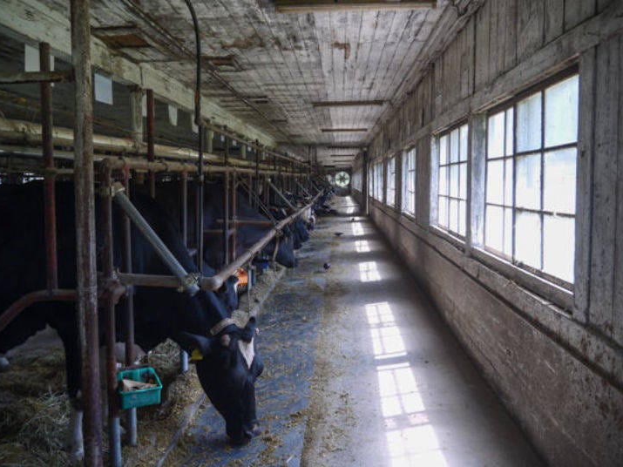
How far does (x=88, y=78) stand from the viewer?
2159 millimetres

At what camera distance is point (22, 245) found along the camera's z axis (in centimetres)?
347

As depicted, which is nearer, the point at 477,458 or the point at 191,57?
the point at 477,458

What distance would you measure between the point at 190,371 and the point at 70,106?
7.85 metres

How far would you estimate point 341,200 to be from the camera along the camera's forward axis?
123ft

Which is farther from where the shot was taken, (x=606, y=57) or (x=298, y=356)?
(x=298, y=356)

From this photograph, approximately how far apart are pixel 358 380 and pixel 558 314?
7.01ft

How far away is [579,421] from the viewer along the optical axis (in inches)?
104

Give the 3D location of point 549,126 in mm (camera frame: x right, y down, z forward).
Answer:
(1674, -751, 3316)

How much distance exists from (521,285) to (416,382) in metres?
1.44

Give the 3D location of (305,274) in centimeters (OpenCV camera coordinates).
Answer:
(-12, 83, 941)

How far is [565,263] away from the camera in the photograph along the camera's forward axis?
10.1 feet

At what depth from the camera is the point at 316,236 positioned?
15.4 meters

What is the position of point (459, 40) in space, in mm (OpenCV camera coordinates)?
(1681, -2191, 5344)

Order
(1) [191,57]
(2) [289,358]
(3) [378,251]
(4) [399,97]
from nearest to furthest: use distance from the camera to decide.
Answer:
(2) [289,358]
(1) [191,57]
(4) [399,97]
(3) [378,251]

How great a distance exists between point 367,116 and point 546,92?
9489mm

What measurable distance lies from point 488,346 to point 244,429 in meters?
2.36

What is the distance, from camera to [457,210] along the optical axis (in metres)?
6.00

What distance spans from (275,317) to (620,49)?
5.17 meters

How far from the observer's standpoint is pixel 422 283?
7.92 meters

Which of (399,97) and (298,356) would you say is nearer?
(298,356)

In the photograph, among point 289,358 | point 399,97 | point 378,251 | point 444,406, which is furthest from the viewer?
point 378,251

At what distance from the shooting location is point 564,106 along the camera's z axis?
3092 mm
